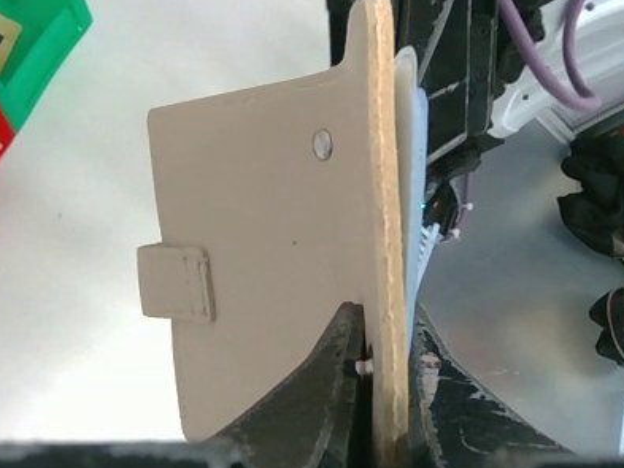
camera depth of the spot at x=262, y=270 (mm): 172
further back: the spot at x=170, y=134 or the spot at x=289, y=403: spot at x=170, y=134
the spot at x=40, y=260 camera range (mm): 503
depth to the spot at x=362, y=48 (mm): 117
deeper object, the spot at x=94, y=459 vs the spot at x=535, y=200: spot at x=535, y=200
the spot at x=262, y=270 to the spot at x=40, y=260 dist (mm): 375
